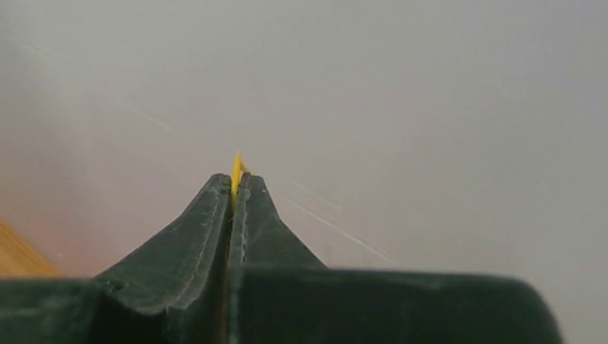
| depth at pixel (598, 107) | 18.8 cm. |
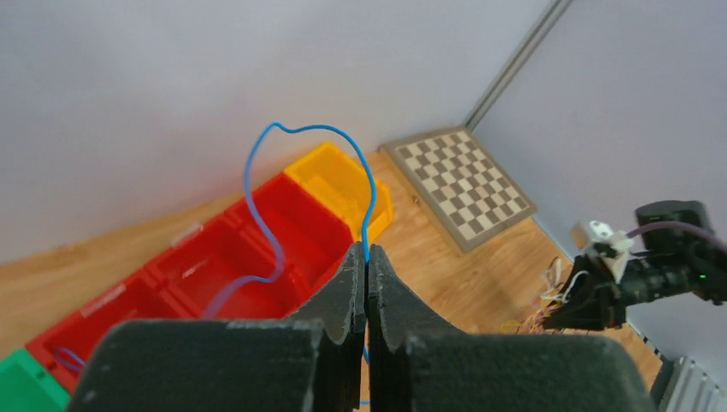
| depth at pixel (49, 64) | 31.5 cm. |
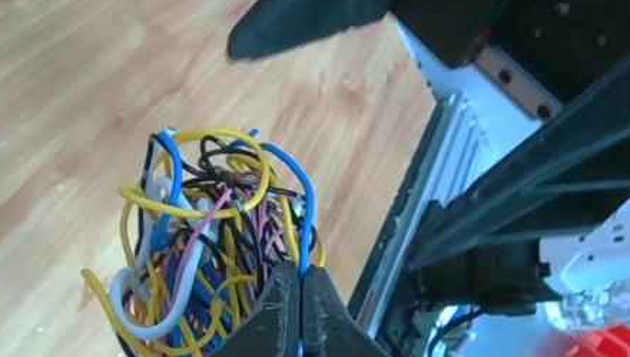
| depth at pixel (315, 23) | 22.8 cm. |
